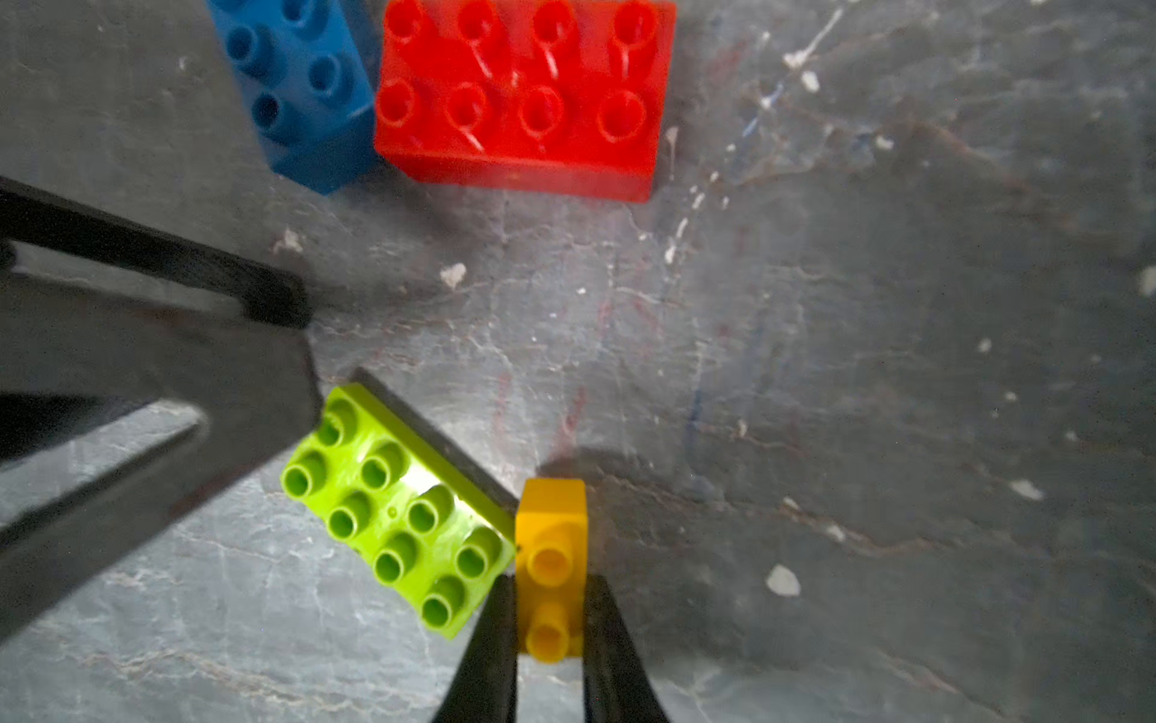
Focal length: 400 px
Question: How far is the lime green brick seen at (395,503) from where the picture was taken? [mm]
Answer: Depth: 105 millimetres.

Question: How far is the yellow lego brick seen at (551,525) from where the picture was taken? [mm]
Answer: Depth: 85 millimetres.

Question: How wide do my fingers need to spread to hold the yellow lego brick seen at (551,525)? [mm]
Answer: 15 millimetres or so.

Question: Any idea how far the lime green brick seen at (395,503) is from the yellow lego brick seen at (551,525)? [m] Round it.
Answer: The distance is about 0.05 metres.

